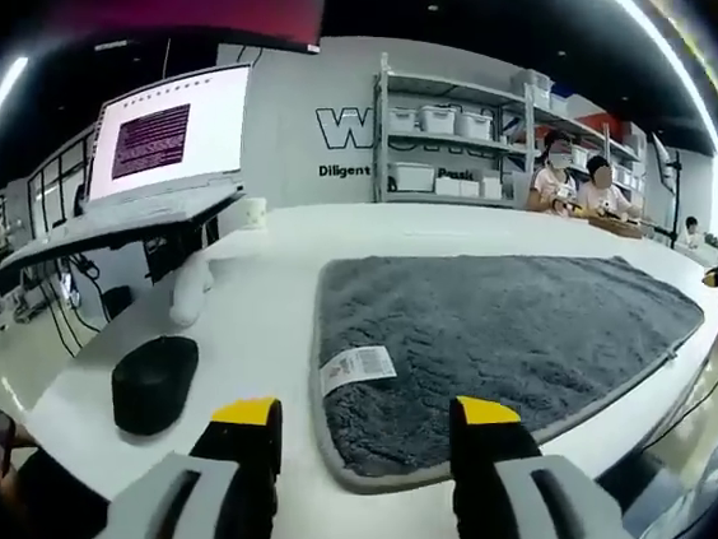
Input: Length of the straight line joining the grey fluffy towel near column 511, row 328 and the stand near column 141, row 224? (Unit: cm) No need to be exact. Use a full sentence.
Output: A string stretched from the grey fluffy towel near column 511, row 328 to the stand near column 141, row 224 would measure 34cm.
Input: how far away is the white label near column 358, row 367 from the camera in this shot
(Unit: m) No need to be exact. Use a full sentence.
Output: The white label near column 358, row 367 appears at a camera distance of 0.17m.
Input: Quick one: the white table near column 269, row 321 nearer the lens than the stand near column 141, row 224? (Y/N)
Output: N
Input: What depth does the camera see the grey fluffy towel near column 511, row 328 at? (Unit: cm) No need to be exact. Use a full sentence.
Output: The estimated depth of the grey fluffy towel near column 511, row 328 from the camera is 22cm.
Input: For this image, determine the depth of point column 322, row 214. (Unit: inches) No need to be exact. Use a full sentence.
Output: Point column 322, row 214 sits 35in from the camera.
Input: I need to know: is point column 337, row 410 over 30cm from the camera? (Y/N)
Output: N
